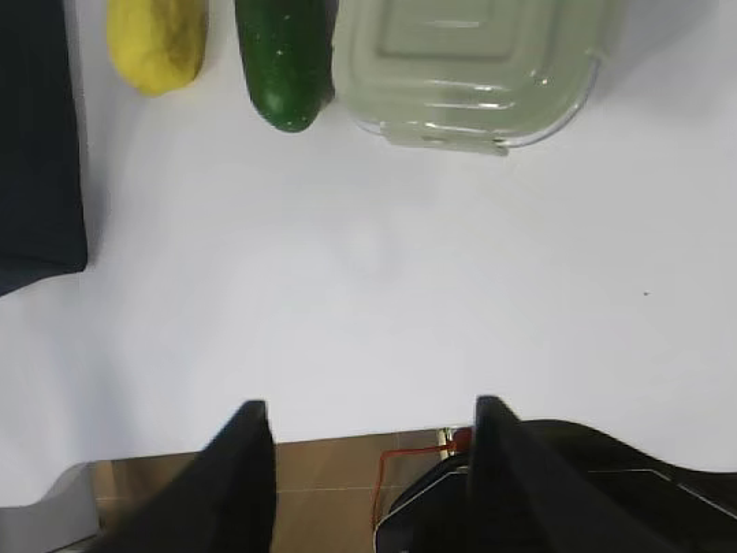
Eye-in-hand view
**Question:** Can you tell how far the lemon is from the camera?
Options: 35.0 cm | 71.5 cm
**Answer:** 35.0 cm

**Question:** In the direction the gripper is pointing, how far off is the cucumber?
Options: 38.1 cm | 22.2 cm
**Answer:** 22.2 cm

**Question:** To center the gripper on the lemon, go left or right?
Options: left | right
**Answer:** left

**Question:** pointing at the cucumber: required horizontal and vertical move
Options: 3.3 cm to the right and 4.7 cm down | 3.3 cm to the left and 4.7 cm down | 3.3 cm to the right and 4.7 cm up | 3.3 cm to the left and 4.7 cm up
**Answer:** 3.3 cm to the left and 4.7 cm up

